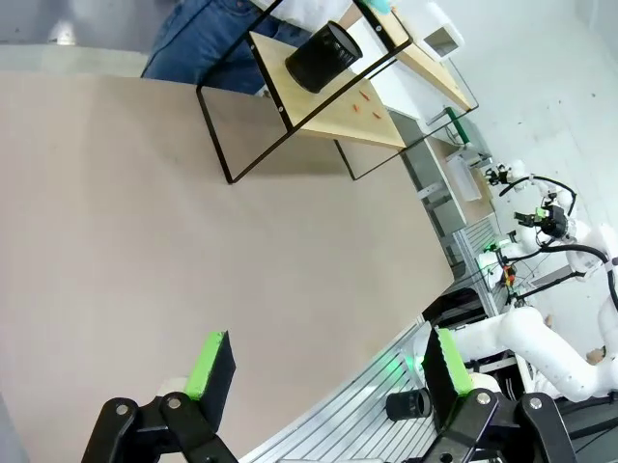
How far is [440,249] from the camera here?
3.679 feet

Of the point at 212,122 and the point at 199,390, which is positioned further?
the point at 212,122

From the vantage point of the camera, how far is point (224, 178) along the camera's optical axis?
56.4cm

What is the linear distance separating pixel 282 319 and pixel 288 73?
1.285 ft

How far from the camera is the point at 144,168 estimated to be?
45.8 centimetres

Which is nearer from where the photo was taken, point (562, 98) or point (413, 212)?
point (413, 212)

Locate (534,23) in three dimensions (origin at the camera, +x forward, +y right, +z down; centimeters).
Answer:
(252.9, 225.8, -214.6)

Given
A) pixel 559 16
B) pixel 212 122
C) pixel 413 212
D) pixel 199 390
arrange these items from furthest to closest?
pixel 559 16 > pixel 413 212 > pixel 212 122 > pixel 199 390

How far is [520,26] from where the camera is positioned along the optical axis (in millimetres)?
2586

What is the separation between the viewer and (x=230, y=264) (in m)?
0.506

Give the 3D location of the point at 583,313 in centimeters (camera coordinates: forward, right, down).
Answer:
(272.3, 277.6, 78.4)

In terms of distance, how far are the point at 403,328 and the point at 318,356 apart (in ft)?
0.970

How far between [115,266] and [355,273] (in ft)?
1.566

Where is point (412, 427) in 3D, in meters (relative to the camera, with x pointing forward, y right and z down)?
(0.880, 0.297, 0.553)

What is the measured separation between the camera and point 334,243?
71.0cm

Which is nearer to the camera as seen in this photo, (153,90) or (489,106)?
(153,90)

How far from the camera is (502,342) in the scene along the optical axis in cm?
81.9

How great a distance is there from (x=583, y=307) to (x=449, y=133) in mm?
2349

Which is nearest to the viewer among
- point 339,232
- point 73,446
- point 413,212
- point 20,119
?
point 73,446

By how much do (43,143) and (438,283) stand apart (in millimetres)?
1020

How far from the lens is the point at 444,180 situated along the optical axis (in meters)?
1.915

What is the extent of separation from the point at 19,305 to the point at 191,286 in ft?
0.745

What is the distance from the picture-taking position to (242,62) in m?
0.815
